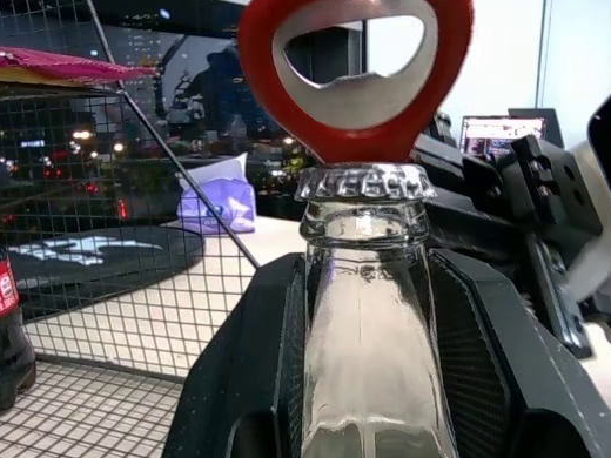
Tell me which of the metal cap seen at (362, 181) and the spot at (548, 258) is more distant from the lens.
The spot at (548, 258)
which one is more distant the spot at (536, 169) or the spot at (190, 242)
The spot at (190, 242)
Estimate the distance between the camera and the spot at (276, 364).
6 cm
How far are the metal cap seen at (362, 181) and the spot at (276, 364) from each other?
3 cm
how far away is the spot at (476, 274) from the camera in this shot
8 cm
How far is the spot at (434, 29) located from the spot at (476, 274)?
4 cm
